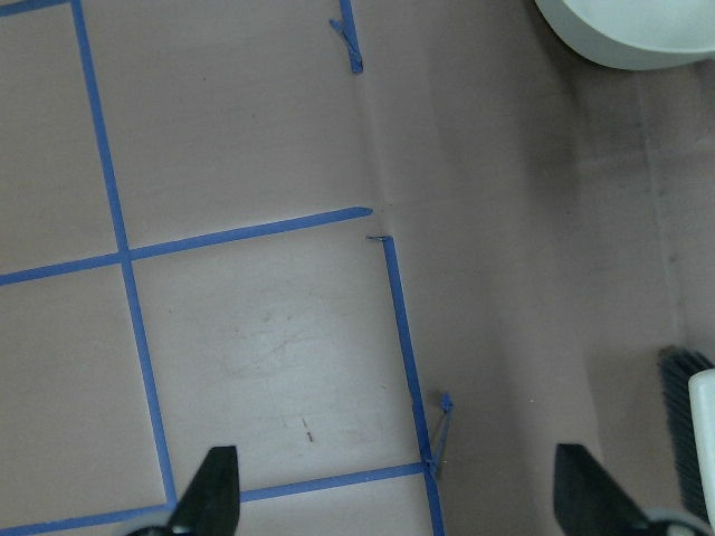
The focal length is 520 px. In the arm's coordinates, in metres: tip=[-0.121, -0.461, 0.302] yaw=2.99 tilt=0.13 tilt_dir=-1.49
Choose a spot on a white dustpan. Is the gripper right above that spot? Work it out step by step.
White dustpan: at (646, 47)
Where the gripper would land: (388, 338)
Gap right in the picture ≈ 0.189 m
Gap up in the picture ≈ 0.217 m
Picture right, in the arm's axes = (cos(yaw), sin(yaw)) = (cos(2.99), sin(2.99)) = (-0.989, 0.151)
Picture up, in the arm's axes = (-sin(yaw), cos(yaw)) = (-0.151, -0.989)
Move = gap right × picture right + gap up × picture up = 0.189 × (-0.989, 0.151) + 0.217 × (-0.151, -0.989) = (-0.220, -0.186) m
Goal = tip + move = (-0.121, -0.461) + (-0.220, -0.186) = (-0.341, -0.647) m
Distance to move = √((-0.220)² + (-0.186)²) = 0.288 m
Lined up (within 0.02 m)? 0.288 ≥ 0.02, so no
